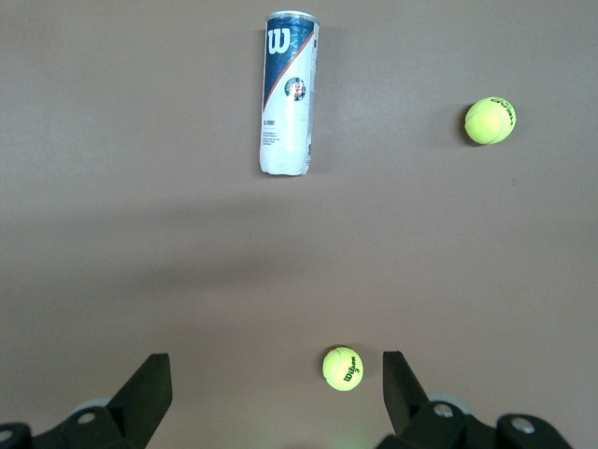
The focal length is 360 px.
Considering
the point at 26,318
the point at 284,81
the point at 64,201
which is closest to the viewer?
the point at 284,81

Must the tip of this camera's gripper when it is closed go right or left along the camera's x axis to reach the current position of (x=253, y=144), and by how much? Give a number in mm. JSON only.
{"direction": "left", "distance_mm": 63}

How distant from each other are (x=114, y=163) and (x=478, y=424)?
1.965ft

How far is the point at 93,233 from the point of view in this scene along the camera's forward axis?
1.940 ft

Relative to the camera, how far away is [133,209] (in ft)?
1.92

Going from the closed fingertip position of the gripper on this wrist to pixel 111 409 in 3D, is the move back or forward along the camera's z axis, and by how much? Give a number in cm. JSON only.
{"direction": "back", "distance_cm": 5.0}

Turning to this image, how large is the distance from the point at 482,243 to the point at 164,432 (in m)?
0.67

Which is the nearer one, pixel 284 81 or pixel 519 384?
pixel 284 81

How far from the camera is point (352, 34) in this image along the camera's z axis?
1.744 feet

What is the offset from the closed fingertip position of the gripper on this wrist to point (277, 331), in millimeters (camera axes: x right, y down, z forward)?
(-31, 124, 467)

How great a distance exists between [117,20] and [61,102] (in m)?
0.15

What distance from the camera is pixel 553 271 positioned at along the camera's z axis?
24.03 inches

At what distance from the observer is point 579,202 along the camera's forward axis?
0.59m

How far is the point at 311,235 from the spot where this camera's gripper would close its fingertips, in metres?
0.43

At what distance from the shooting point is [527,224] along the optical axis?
0.59m

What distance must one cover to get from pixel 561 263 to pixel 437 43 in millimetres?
417

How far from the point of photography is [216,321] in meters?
0.63

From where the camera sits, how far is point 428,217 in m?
0.59

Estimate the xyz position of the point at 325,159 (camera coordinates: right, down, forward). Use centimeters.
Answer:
(3.8, -10.5, 57.0)

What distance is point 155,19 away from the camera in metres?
0.53

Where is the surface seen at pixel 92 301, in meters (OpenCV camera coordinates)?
(-0.358, 0.130, 0.617)

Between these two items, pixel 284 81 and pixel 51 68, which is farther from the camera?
pixel 51 68

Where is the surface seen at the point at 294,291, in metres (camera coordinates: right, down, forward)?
(-0.011, 0.111, 0.616)

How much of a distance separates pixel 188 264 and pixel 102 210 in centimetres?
16.3

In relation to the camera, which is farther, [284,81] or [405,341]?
[405,341]

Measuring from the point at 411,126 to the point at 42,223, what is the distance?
2.015ft

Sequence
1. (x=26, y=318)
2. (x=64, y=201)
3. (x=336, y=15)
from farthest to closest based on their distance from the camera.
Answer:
(x=26, y=318)
(x=64, y=201)
(x=336, y=15)
